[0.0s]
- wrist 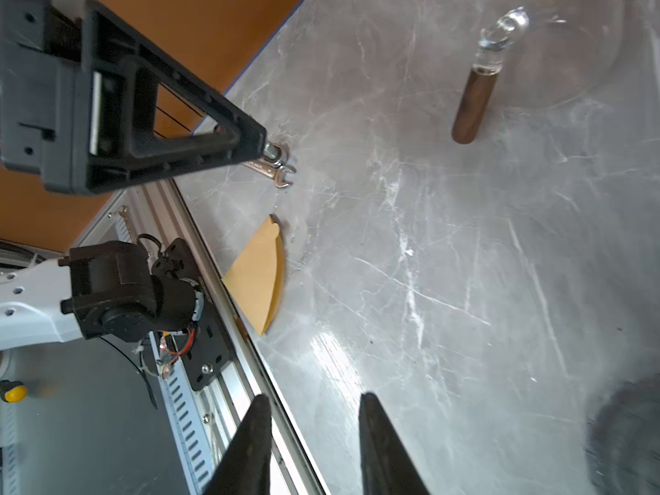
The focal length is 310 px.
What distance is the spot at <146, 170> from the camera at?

about 135 mm

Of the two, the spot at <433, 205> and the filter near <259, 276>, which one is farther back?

the filter near <259, 276>

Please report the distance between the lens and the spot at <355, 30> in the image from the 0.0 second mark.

about 413 mm

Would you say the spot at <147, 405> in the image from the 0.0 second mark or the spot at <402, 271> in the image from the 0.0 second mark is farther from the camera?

the spot at <147, 405> in the image from the 0.0 second mark

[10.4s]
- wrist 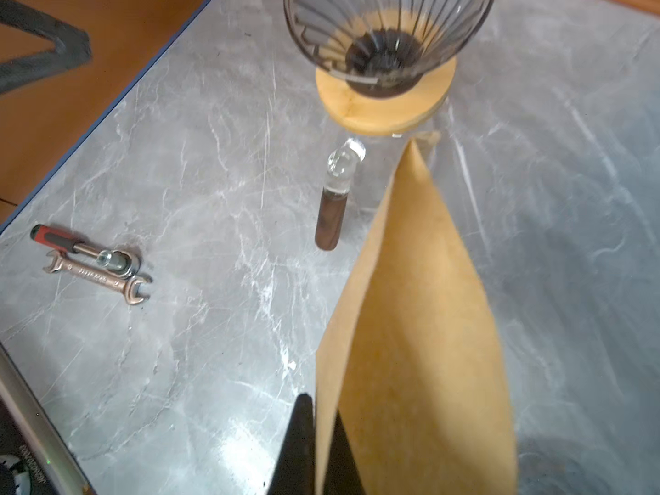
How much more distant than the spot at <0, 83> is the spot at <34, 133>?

about 263 mm

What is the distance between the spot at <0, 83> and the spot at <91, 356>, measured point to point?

about 274 mm

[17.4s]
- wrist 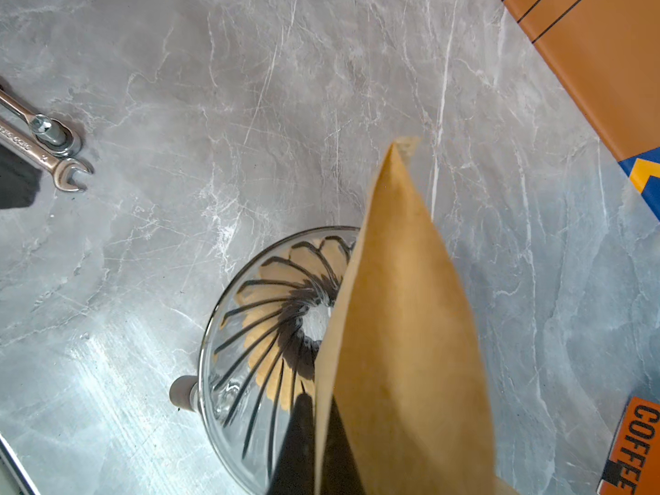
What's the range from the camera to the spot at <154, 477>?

about 267 mm

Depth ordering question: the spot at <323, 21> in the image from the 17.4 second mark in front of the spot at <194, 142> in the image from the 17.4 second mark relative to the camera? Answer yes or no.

no

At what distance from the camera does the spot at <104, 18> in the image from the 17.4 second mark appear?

about 301 mm

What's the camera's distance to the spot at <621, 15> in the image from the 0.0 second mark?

about 283 mm

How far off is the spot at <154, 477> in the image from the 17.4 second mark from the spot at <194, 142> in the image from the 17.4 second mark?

about 286 mm

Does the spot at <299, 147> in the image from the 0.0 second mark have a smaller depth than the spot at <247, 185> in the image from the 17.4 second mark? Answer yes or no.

no

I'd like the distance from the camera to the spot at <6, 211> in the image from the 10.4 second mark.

about 433 mm

